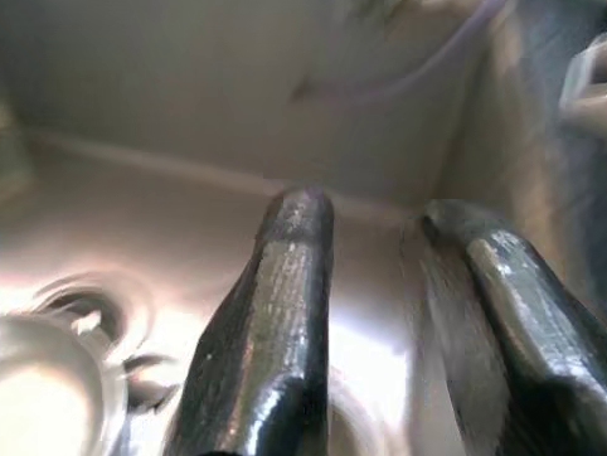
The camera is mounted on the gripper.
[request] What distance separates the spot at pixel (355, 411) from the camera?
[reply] 34.2 cm
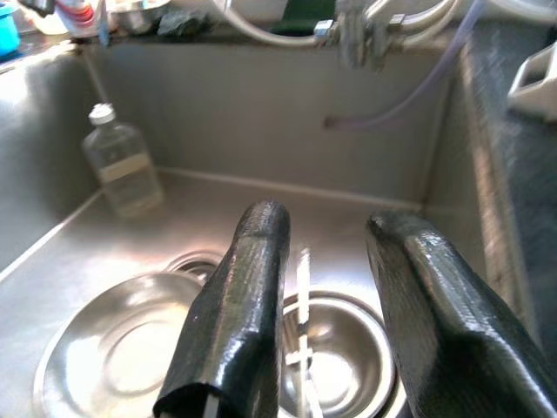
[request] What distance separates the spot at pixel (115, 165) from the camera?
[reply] 51.1 cm
